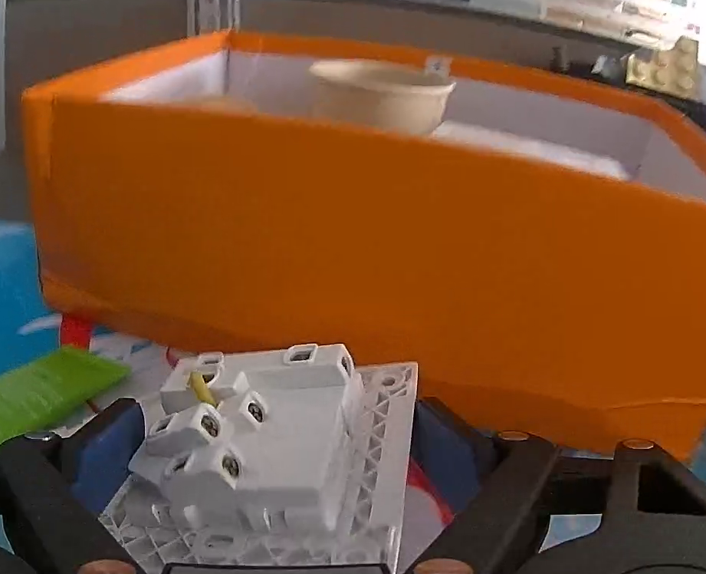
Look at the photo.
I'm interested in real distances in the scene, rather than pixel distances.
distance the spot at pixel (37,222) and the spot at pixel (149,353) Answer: I get 0.072 meters.
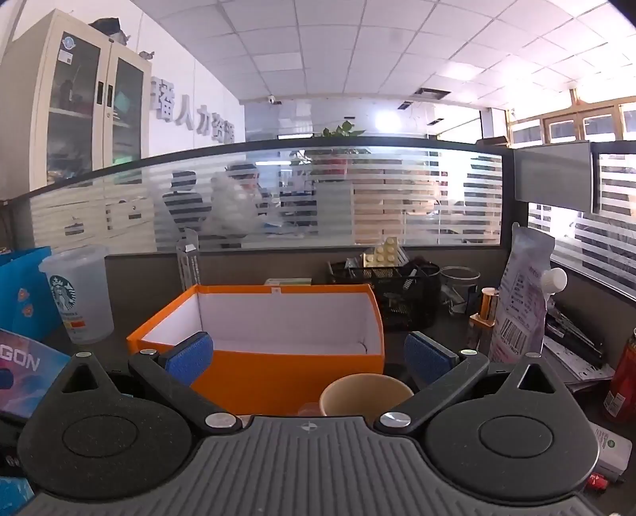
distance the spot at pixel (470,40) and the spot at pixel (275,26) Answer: I get 2.113 meters.
